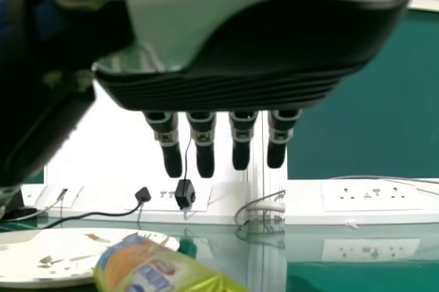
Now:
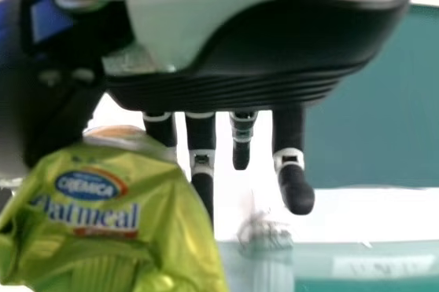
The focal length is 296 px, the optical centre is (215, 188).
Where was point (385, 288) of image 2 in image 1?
[370, 262]
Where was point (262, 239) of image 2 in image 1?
[256, 224]
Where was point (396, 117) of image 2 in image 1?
[387, 114]
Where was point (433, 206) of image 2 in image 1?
[421, 199]
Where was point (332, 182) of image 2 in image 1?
[325, 174]
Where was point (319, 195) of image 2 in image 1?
[312, 186]
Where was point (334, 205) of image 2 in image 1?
[327, 195]
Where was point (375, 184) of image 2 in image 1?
[366, 177]
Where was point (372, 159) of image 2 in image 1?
[364, 153]
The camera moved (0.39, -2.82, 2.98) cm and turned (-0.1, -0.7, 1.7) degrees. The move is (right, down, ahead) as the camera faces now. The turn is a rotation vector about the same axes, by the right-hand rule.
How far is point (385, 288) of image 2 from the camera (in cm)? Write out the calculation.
Same point in image 1: (370, 262)
Lens distortion: too large to triangulate
Depth by eye ~ 28.0 cm
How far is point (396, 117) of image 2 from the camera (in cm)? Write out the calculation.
Same point in image 1: (387, 114)
Lens distortion: too large to triangulate
Depth by eye ~ 57.5 cm
